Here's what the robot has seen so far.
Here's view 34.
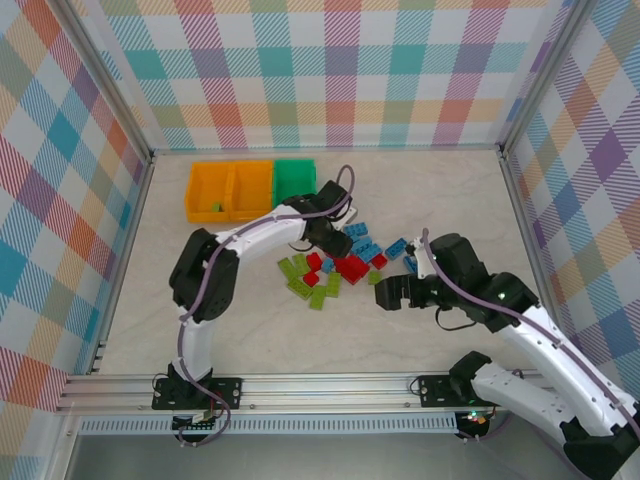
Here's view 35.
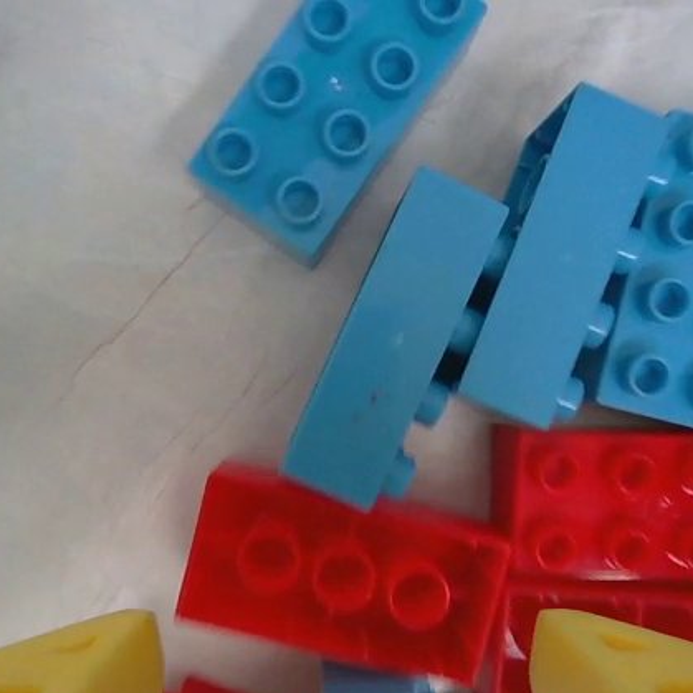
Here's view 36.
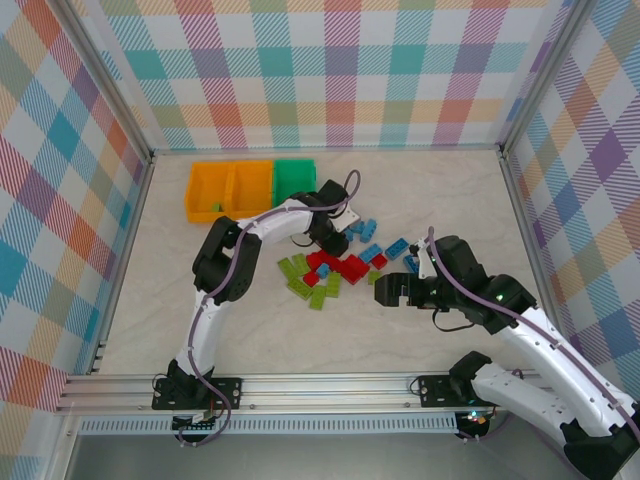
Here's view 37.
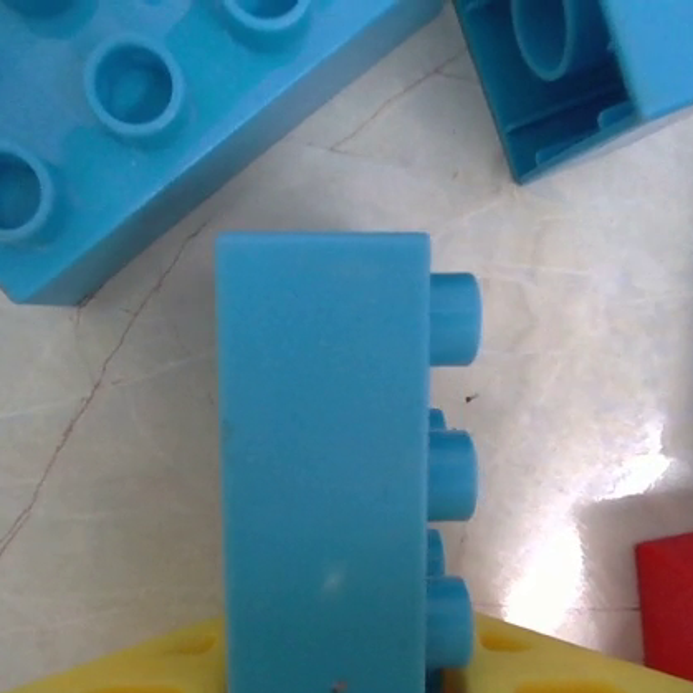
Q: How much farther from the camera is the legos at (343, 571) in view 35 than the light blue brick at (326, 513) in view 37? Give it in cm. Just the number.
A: 7.5
